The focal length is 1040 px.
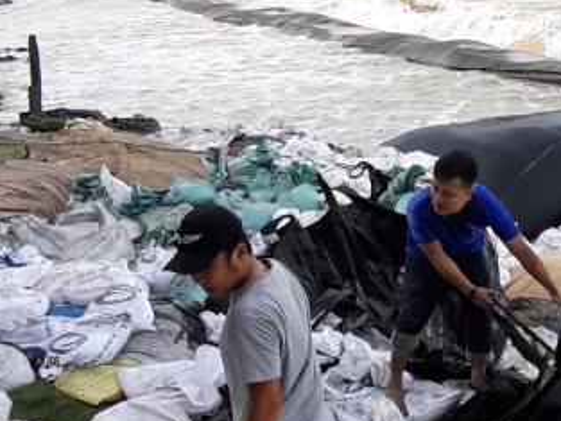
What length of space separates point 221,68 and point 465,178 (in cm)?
1394

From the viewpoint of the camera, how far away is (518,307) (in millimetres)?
5176

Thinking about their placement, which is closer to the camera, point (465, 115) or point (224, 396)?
point (224, 396)

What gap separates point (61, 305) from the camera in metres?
5.21

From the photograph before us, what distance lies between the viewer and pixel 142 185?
7.09m

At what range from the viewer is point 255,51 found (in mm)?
19693

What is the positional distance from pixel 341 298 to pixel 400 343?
3.00 ft

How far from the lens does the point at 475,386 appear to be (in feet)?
14.9

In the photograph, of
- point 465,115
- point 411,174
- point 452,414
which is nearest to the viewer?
point 452,414

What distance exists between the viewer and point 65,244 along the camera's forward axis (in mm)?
6204

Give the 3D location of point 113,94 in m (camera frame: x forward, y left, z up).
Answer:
(16.09, 2.39, 1.72)

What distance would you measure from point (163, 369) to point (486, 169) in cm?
338

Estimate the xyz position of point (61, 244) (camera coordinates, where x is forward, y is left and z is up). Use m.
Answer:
(6.21, 1.21, -0.20)

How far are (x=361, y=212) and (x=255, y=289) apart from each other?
10.8ft

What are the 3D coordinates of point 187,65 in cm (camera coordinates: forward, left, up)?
(1864, 154, 251)

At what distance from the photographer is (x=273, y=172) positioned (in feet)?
23.7

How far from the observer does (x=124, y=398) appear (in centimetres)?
451

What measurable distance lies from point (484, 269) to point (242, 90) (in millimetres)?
11207

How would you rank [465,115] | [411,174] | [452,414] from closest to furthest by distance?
1. [452,414]
2. [411,174]
3. [465,115]

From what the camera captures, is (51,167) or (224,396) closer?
(224,396)

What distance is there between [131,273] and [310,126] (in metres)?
7.21

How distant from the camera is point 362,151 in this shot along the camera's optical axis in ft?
29.1
